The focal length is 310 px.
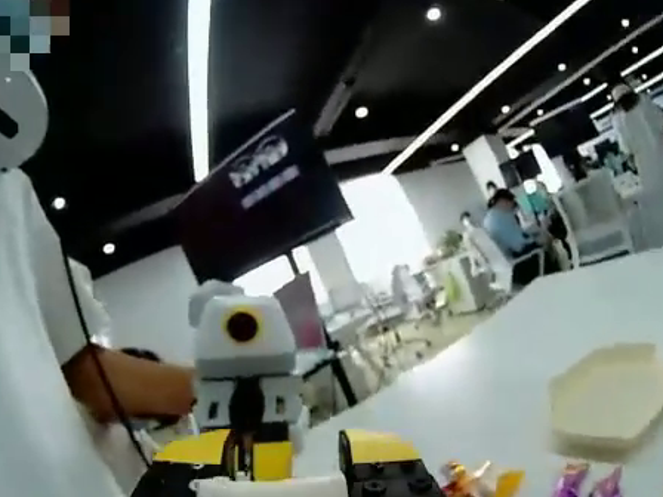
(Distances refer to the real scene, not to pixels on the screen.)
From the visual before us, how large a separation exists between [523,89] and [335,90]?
368.2 cm

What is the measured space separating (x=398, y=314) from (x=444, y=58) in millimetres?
3161

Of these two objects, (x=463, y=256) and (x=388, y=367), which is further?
(x=463, y=256)

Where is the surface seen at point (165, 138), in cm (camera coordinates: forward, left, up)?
(268.2, 160.7, 115.9)

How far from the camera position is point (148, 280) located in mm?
4058

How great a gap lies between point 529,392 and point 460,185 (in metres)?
6.312

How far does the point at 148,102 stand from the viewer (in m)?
2.149

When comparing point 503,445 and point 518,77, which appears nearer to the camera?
point 503,445

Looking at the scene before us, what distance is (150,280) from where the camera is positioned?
406.4 cm

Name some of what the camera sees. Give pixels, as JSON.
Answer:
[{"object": "cream hexagonal container", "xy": [616, 394]}]

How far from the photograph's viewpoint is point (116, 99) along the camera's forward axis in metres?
1.905

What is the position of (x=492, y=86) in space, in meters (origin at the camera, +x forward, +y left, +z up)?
(4.143, -2.680, 2.689)

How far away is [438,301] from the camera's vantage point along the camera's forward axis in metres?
4.346

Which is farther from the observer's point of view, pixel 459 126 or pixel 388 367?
pixel 459 126

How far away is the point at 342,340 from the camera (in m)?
2.142

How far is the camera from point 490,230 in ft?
7.401

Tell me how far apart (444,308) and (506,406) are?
4128 mm

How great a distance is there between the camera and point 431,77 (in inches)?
139.64
